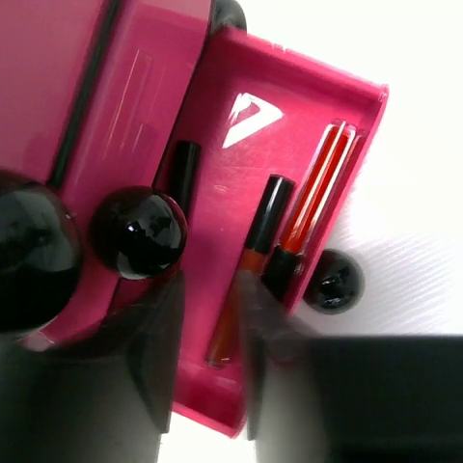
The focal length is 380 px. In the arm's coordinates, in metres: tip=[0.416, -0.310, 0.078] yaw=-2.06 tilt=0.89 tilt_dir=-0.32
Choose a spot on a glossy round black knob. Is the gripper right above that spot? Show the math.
Glossy round black knob: at (140, 232)
Where the gripper would land: (233, 266)
Error right in the picture: about -0.011 m
Error up in the picture: about 0.018 m
Picture right, in the arm's axes = (cos(yaw), sin(yaw)) = (cos(-2.06), sin(-2.06)) = (-0.470, -0.883)
Picture up, in the arm's axes = (-sin(yaw), cos(yaw)) = (0.883, -0.470)
Move = error right * picture right + error up * picture up = -0.011 * (-0.470, -0.883) + 0.018 * (0.883, -0.470) = (0.021, 0.001) m
Target = tip + move = (0.416, -0.310) + (0.021, 0.001) = (0.437, -0.309) m
Length of the move = sqrt(0.021^2 + 0.001^2) = 0.021 m
Lined up (within 0.02 m)? 0.021 >= 0.02, so no
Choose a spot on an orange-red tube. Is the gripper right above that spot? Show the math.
Orange-red tube: at (313, 198)
Where the gripper would land: (233, 266)
Error right in the picture: about 0.040 m
Error up in the picture: about 0.034 m
Picture right, in the arm's axes = (cos(yaw), sin(yaw)) = (cos(-2.06), sin(-2.06)) = (-0.470, -0.883)
Picture up, in the arm's axes = (-sin(yaw), cos(yaw)) = (0.883, -0.470)
Move = error right * picture right + error up * picture up = 0.040 * (-0.470, -0.883) + 0.034 * (0.883, -0.470) = (0.011, -0.051) m
Target = tip + move = (0.416, -0.310) + (0.011, -0.051) = (0.427, -0.361) m
Length of the move = sqrt(0.011^2 + (-0.051)^2) = 0.052 m
Lined up (within 0.02 m)? 0.052 >= 0.02, so no
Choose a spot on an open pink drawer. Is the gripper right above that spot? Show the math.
Open pink drawer: at (347, 107)
Where the gripper would land: (233, 266)
Error right in the picture: about 0.055 m
Error up in the picture: about 0.073 m
Picture right, in the arm's axes = (cos(yaw), sin(yaw)) = (cos(-2.06), sin(-2.06)) = (-0.470, -0.883)
Picture up, in the arm's axes = (-sin(yaw), cos(yaw)) = (0.883, -0.470)
Move = error right * picture right + error up * picture up = 0.055 * (-0.470, -0.883) + 0.073 * (0.883, -0.470) = (0.039, -0.083) m
Target = tip + move = (0.416, -0.310) + (0.039, -0.083) = (0.455, -0.393) m
Length of the move = sqrt(0.039^2 + (-0.083)^2) = 0.092 m
Lined up (within 0.02 m)? 0.092 >= 0.02, so no
